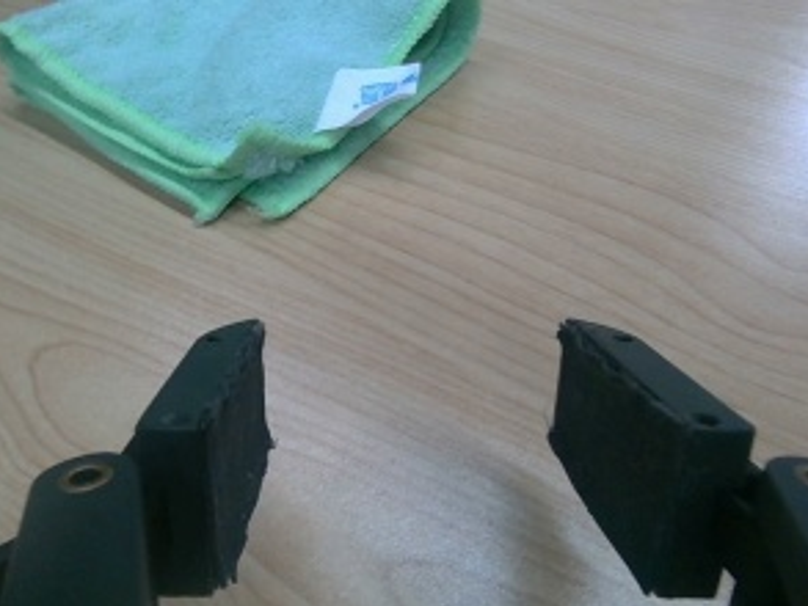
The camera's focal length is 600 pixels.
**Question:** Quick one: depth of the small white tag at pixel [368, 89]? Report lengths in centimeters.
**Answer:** roughly 18 centimeters

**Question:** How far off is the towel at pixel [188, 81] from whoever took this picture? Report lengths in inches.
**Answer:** roughly 8 inches

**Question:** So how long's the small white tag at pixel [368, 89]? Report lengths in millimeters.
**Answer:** roughly 26 millimeters

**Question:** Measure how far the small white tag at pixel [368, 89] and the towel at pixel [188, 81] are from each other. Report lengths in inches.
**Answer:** roughly 2 inches

